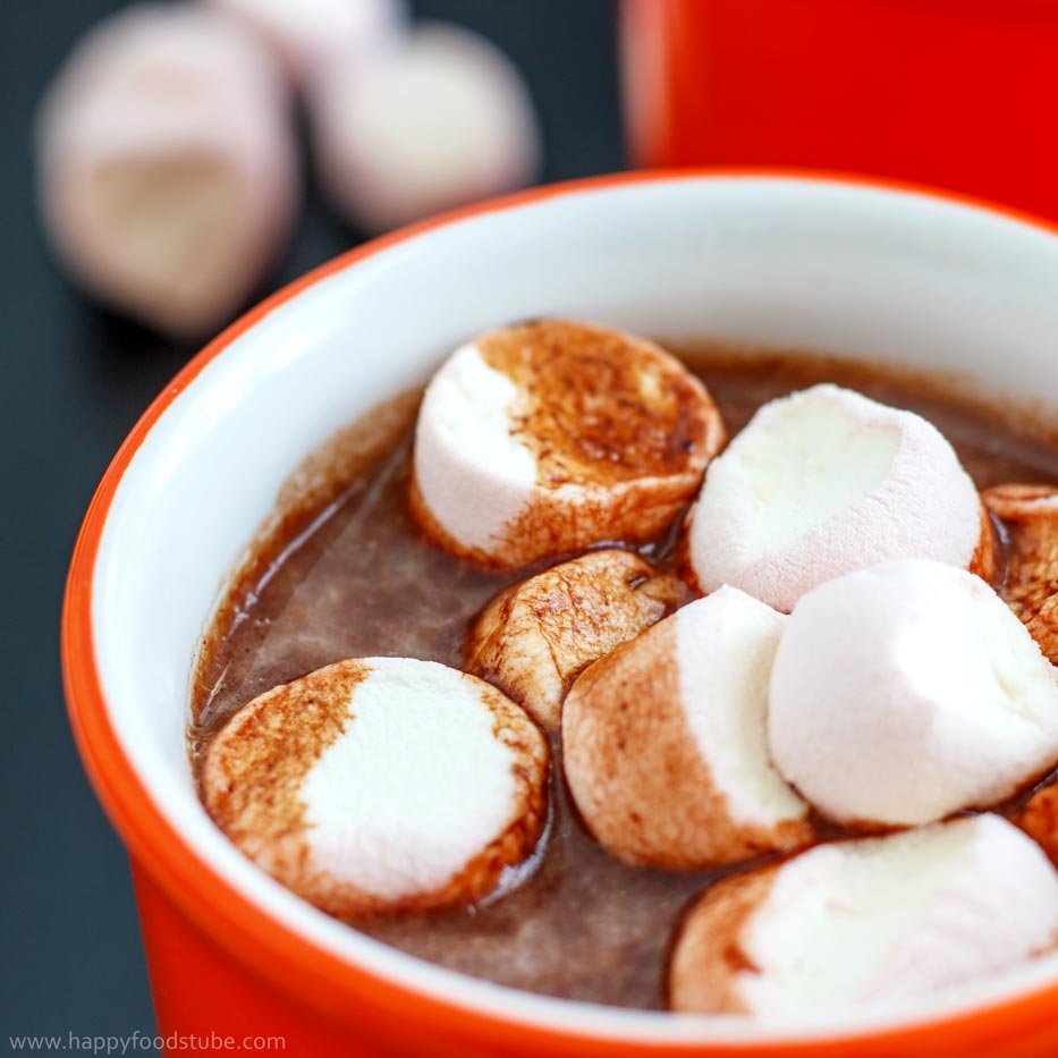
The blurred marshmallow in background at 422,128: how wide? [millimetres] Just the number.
26
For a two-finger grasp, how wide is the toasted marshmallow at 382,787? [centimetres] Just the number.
2.3
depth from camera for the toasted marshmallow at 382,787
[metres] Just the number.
0.154
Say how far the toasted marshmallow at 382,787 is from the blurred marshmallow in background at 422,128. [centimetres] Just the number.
13.1
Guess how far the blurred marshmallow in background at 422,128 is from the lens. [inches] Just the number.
10.6
